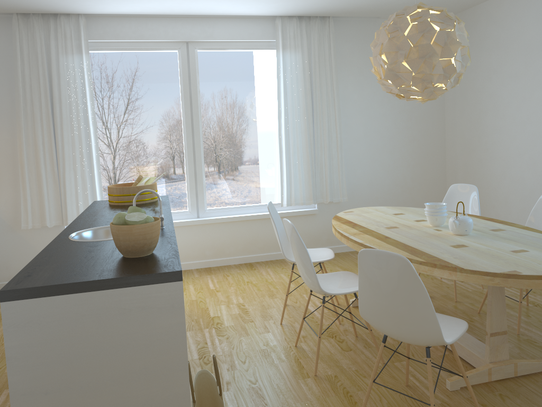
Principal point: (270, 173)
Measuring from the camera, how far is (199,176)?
5155 mm

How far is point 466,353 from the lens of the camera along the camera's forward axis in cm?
281

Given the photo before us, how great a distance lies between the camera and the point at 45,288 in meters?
1.59

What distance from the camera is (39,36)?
4582mm

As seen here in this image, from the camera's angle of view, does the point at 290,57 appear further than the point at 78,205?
Yes

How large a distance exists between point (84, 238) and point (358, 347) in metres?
1.86

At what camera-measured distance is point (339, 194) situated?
5.41 m

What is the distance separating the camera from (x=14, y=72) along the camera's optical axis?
14.9 ft

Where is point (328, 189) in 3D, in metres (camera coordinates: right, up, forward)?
(0.65, -0.18, 5.32)

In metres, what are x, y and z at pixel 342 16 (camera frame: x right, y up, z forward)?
(0.80, 1.76, 5.24)

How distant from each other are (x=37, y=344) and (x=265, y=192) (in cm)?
387

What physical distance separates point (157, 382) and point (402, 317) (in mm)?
1059

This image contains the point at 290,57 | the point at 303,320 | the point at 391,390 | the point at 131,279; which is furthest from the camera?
the point at 290,57

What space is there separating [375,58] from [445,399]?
6.69ft

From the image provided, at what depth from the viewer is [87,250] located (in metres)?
2.09

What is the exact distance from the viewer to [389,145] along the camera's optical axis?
5.60 metres

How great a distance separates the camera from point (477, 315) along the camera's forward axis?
138 inches

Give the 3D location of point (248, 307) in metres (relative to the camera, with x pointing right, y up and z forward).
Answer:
(-0.19, -1.11, 3.91)

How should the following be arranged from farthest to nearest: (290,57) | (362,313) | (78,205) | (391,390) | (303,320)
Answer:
1. (290,57)
2. (78,205)
3. (303,320)
4. (391,390)
5. (362,313)

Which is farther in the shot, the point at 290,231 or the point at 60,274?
the point at 290,231

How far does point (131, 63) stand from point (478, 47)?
373 cm

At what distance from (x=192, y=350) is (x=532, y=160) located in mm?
3530
